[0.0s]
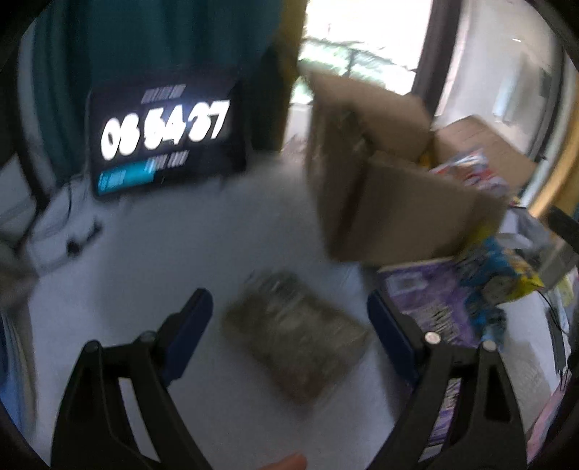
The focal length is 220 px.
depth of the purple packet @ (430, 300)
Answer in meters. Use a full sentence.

The purple packet @ (430, 300) appears at a camera distance of 0.179 m.

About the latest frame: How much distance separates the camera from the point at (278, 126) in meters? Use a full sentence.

The distance between the lens and the point at (278, 126) is 0.359 m.

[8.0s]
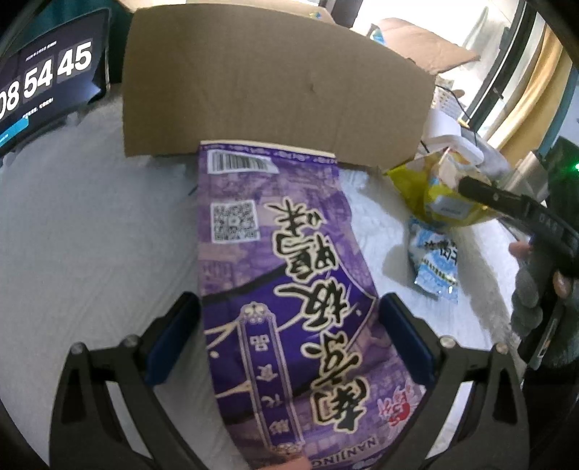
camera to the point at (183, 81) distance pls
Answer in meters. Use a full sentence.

From the lens, the point at (183, 81) is about 0.107 m away.

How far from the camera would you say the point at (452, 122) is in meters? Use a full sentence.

The depth of the point at (452, 122) is 0.251 m.

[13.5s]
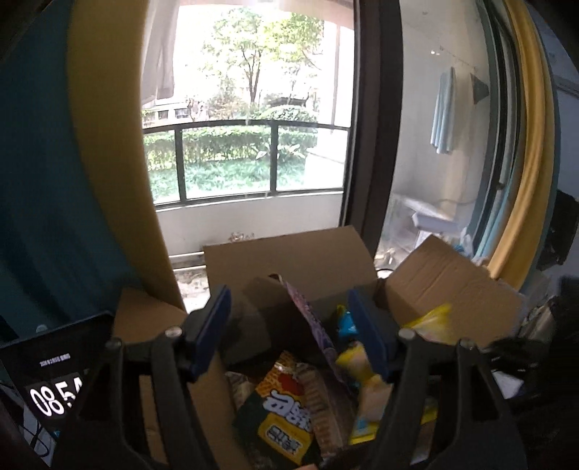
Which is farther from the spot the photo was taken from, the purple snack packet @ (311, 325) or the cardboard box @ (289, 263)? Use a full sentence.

Of the purple snack packet @ (311, 325) and the cardboard box @ (289, 263), the camera is farther from the cardboard box.

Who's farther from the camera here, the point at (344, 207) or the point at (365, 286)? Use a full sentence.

From the camera's viewpoint, the farther of the point at (344, 207) and the point at (365, 286) is the point at (344, 207).

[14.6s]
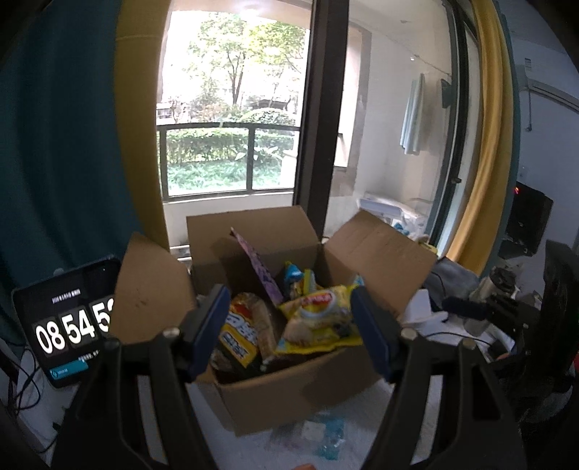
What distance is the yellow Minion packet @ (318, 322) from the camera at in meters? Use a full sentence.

In this image, the depth of the yellow Minion packet @ (318, 322) is roughly 0.259 m.

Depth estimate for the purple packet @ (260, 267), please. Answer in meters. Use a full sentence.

The camera depth at the purple packet @ (260, 267) is 0.341 m.

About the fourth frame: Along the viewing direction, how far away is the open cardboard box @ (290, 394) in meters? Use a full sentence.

The open cardboard box @ (290, 394) has a depth from the camera of 0.208 m.

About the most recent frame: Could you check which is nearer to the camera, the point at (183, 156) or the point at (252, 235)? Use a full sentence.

Between the point at (252, 235) and the point at (183, 156), the nearer to the camera turns out to be the point at (252, 235).

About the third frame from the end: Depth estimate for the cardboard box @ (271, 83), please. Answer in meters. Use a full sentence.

From the lens, the cardboard box @ (271, 83) is about 0.128 m away.

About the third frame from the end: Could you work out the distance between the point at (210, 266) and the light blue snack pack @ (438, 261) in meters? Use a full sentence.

The point at (210, 266) and the light blue snack pack @ (438, 261) are 0.156 m apart.

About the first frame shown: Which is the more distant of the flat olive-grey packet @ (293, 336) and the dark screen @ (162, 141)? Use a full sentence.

From the camera's viewpoint, the farther of the flat olive-grey packet @ (293, 336) and the dark screen @ (162, 141) is the dark screen.

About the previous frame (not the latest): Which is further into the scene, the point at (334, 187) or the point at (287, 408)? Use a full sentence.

Between the point at (334, 187) and the point at (287, 408), the more distant from the lens is the point at (334, 187).

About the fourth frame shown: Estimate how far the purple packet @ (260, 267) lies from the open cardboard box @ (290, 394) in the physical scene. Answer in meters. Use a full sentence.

The vector from the open cardboard box @ (290, 394) to the purple packet @ (260, 267) has a length of 0.193 m.

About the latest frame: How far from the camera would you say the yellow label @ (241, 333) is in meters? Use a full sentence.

The camera is separated from the yellow label @ (241, 333) by 0.282 m.

